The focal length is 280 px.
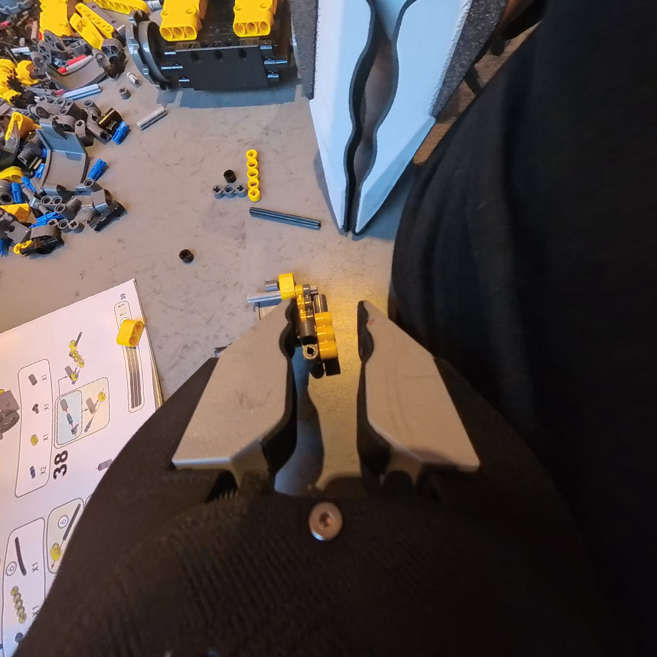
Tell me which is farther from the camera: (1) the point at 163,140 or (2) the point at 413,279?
(1) the point at 163,140

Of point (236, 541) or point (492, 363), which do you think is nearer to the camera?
point (236, 541)

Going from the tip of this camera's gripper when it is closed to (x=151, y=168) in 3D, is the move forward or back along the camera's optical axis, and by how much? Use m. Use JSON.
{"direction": "forward", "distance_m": 0.044}

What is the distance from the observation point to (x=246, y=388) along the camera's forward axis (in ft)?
0.27

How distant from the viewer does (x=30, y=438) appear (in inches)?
5.83

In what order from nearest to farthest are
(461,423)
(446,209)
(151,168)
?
(461,423) → (446,209) → (151,168)

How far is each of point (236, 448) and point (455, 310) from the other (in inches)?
3.83

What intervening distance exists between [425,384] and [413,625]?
2.13 inches

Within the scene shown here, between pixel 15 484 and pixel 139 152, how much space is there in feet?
0.71

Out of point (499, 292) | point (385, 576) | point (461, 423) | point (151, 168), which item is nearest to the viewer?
point (385, 576)

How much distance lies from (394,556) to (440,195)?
0.13 metres

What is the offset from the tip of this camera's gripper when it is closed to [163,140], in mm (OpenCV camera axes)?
(-121, -123, 50)

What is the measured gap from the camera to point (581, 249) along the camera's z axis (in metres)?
0.07

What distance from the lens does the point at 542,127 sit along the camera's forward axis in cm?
7.9

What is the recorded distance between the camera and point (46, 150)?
0.20 metres

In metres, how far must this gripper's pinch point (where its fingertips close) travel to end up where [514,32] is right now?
0.18

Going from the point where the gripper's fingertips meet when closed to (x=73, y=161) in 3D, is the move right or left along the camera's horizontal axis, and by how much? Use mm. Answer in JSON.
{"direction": "left", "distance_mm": 182}

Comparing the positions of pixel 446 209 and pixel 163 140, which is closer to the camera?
pixel 446 209

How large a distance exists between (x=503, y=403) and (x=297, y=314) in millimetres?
90

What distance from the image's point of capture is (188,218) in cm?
18.3

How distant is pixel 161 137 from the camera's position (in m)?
0.20

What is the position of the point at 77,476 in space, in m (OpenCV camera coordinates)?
(-0.124, 0.073, 0.136)

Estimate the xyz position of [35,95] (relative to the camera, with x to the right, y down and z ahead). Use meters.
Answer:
(-0.233, -0.185, 0.219)

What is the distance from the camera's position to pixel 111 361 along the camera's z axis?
0.16 metres

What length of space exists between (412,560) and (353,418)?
0.318 feet

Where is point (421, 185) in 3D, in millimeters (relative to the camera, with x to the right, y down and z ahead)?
(50, -76, 147)

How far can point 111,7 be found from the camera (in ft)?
0.80
